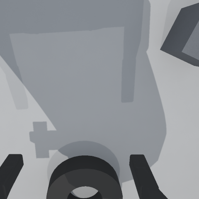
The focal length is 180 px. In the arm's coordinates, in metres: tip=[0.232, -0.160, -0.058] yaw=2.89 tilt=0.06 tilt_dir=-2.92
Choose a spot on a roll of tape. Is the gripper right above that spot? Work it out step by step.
Roll of tape: pixel (84, 176)
Where the gripper would land: (76, 134)
Gap right in the image ≈ 0.007 m
Gap up in the image ≈ -0.030 m
Image right, in the arm's axes = (cos(yaw), sin(yaw)) = (cos(2.89), sin(2.89)) = (-0.969, 0.249)
Image up, in the arm's axes = (-sin(yaw), cos(yaw)) = (-0.249, -0.969)
Move = gap right · image right + gap up · image up = 0.007 · (-0.969, 0.249) + (-0.030) · (-0.249, -0.969) = (0.001, 0.031) m
New position = tip + move = (0.232, -0.160) + (0.001, 0.031) = (0.233, -0.129) m
Length of the move = √(0.001² + 0.031²) = 0.031 m
Lined up (within 0.02 m)? 0.031 ≥ 0.02, so no
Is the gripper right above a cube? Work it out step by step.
Cube: pixel (196, 35)
Where the gripper would land: (76, 134)
Gap right in the image ≈ 0.075 m
Gap up in the image ≈ 0.082 m
Image right, in the arm's axes = (cos(yaw), sin(yaw)) = (cos(2.89), sin(2.89)) = (-0.969, 0.249)
Image up, in the arm's axes = (-sin(yaw), cos(yaw)) = (-0.249, -0.969)
Move = gap right · image right + gap up · image up = 0.075 · (-0.969, 0.249) + 0.082 · (-0.249, -0.969) = (-0.093, -0.061) m
New position = tip + move = (0.232, -0.160) + (-0.093, -0.061) = (0.139, -0.221) m
Length of the move = √((-0.093)² + (-0.061)²) = 0.111 m
Lined up (within 0.02 m)? 0.111 ≥ 0.02, so no
